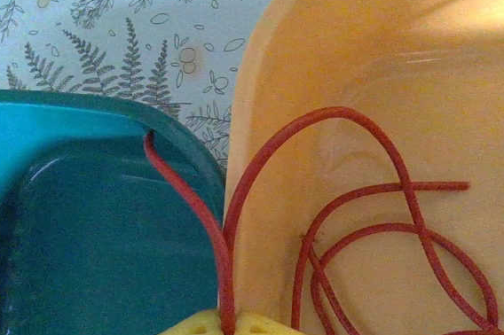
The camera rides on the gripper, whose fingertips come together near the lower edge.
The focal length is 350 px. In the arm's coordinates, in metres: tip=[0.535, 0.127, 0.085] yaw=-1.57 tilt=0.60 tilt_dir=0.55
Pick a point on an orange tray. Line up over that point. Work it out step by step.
Orange tray: at (398, 66)
Where the gripper would land: (264, 297)
Gap right in the image ≈ 0.053 m
Gap up in the image ≈ 0.089 m
Image right, in the arm's axes = (cos(yaw), sin(yaw)) = (cos(-1.57), sin(-1.57)) = (0.001, -1.000)
Image up, in the arm's axes = (-sin(yaw), cos(yaw)) = (1.000, 0.001)
Move = gap right · image right + gap up · image up = 0.053 · (0.001, -1.000) + 0.089 · (1.000, 0.001) = (0.089, -0.053) m
New position = tip + move = (0.535, 0.127) + (0.089, -0.053) = (0.624, 0.074) m
Length of the move = √(0.089² + (-0.053)²) = 0.104 m
Lined up to begin with (within 0.02 m)? 0.104 ≥ 0.02, so no
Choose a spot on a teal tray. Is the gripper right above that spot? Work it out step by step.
Teal tray: at (43, 253)
Where the gripper would land: (264, 297)
Gap right in the image ≈ -0.131 m
Gap up in the image ≈ 0.014 m
Image right, in the arm's axes = (cos(yaw), sin(yaw)) = (cos(-1.57), sin(-1.57)) = (0.001, -1.000)
Image up, in the arm's axes = (-sin(yaw), cos(yaw)) = (1.000, 0.001)
Move = gap right · image right + gap up · image up = -0.131 · (0.001, -1.000) + 0.014 · (1.000, 0.001) = (0.014, 0.131) m
New position = tip + move = (0.535, 0.127) + (0.014, 0.131) = (0.549, 0.258) m
Length of the move = √(0.014² + 0.131²) = 0.132 m
Lined up (within 0.02 m)? 0.132 ≥ 0.02, so no
